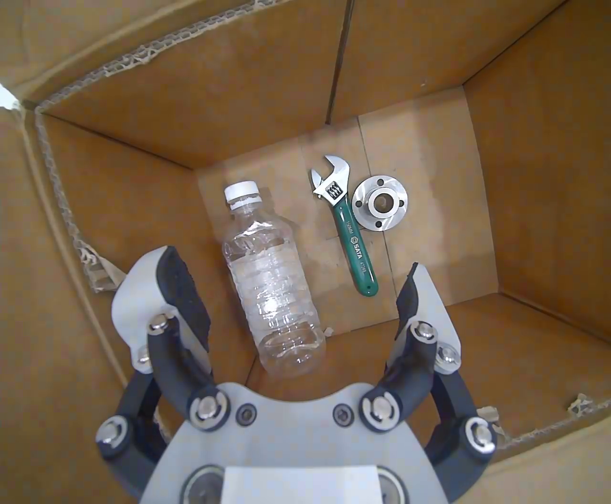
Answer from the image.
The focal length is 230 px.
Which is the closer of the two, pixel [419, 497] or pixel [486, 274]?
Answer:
pixel [419, 497]
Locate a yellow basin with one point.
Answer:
No yellow basin in this image.
